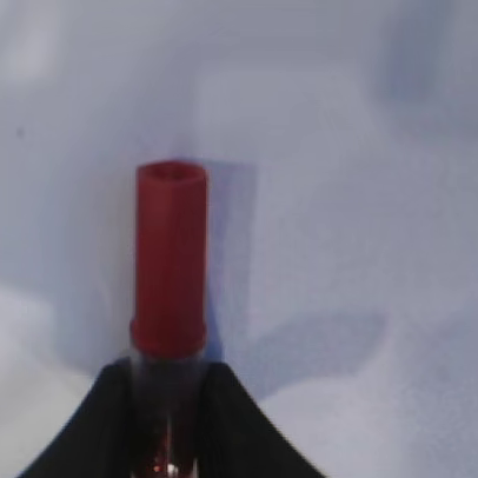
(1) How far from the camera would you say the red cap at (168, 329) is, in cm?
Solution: Approx. 10.2 centimeters
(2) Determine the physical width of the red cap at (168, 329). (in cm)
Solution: Approx. 1.2 centimeters
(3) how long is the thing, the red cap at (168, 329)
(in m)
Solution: Approx. 0.035 meters
